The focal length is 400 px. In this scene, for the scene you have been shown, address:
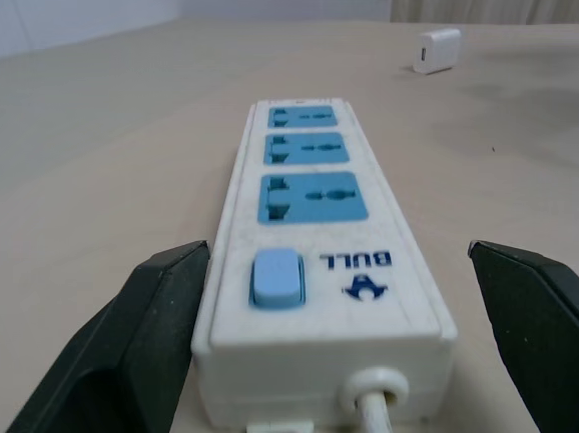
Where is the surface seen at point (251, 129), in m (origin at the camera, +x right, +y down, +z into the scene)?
(-0.017, -0.041, 0.186)

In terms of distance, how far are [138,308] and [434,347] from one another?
0.197ft

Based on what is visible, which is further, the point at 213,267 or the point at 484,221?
the point at 484,221

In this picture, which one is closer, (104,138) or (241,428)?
(241,428)

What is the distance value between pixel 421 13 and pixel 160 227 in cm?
112.4

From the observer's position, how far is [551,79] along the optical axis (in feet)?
1.119

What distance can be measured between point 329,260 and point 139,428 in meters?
0.057

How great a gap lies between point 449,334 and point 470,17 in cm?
118.9

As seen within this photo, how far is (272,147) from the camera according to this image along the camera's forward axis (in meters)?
0.168

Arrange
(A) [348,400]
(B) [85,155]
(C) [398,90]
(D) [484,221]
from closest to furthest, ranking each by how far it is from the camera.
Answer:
1. (A) [348,400]
2. (D) [484,221]
3. (B) [85,155]
4. (C) [398,90]

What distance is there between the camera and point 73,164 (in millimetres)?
242

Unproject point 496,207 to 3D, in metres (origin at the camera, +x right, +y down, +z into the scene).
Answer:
(0.096, -0.004, 0.180)

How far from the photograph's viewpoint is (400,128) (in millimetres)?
263

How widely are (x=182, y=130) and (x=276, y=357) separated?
22.5cm

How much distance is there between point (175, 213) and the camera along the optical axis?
0.190 metres

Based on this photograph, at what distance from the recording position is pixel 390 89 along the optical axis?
33.7cm

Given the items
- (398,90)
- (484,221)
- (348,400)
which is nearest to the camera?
(348,400)

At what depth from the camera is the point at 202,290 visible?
3.95 inches

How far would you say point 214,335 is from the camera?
0.082 metres

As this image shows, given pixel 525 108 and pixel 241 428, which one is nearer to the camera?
pixel 241 428

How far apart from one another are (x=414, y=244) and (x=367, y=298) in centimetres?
2.5

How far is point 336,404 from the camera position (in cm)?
9.1

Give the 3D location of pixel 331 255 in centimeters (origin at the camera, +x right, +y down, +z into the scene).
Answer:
(1.1, 1.0, 10.3)
